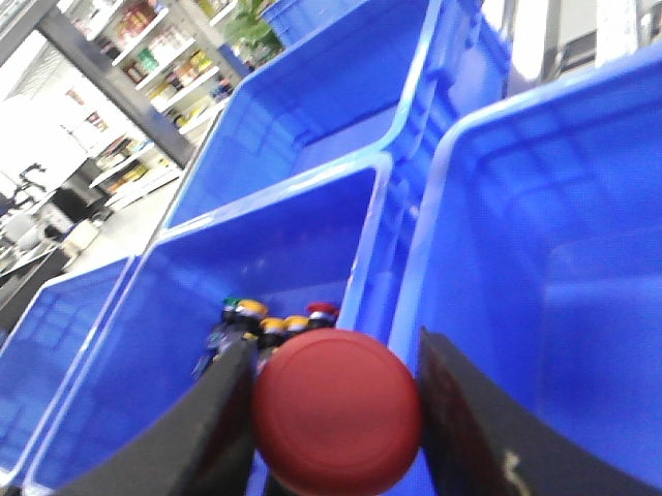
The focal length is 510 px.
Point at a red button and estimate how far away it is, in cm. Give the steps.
Pixel: (337, 411)
Edges: (252, 412), (420, 412)
Apparent size = 420 - 252 = 168 px
True size: about 3.5 cm
Distance from the camera = focal length * true size / apparent size = 510 * 3.5 / 168 = 10.6 cm
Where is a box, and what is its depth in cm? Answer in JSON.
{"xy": [538, 269], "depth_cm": 43.8}
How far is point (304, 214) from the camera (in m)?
0.532
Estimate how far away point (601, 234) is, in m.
0.425
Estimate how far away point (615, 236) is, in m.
0.421
